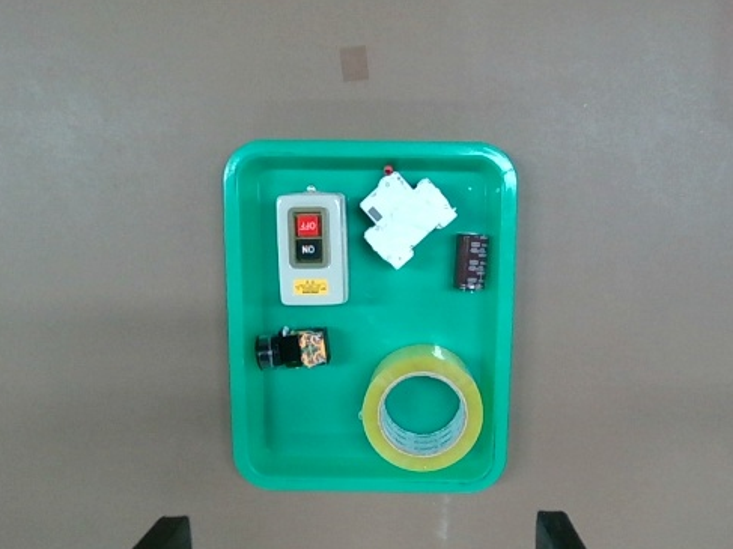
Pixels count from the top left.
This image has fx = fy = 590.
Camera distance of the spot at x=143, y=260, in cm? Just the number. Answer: 58
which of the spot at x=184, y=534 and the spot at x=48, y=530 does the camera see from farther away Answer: spot at x=48, y=530
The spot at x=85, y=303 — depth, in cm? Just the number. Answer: 58
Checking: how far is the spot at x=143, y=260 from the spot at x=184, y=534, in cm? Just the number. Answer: 47
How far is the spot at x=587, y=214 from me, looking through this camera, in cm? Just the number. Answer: 54
